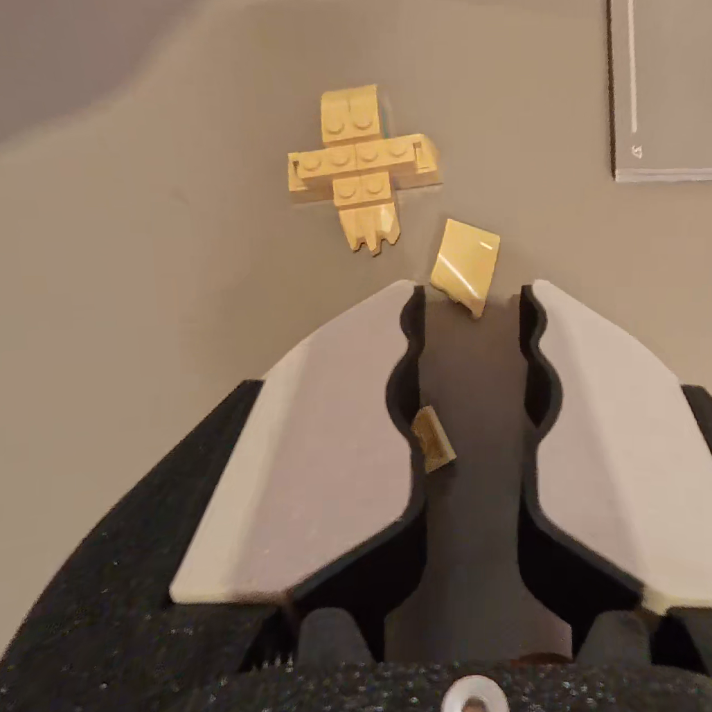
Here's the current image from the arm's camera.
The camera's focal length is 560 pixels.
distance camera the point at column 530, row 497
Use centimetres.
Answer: 7.2 centimetres
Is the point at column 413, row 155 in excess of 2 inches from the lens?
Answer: Yes
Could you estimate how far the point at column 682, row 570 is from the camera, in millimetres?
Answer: 61 millimetres
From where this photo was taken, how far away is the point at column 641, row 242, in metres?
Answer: 0.144 metres
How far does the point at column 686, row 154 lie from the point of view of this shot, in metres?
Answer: 0.140 metres
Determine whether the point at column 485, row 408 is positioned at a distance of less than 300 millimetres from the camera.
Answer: Yes
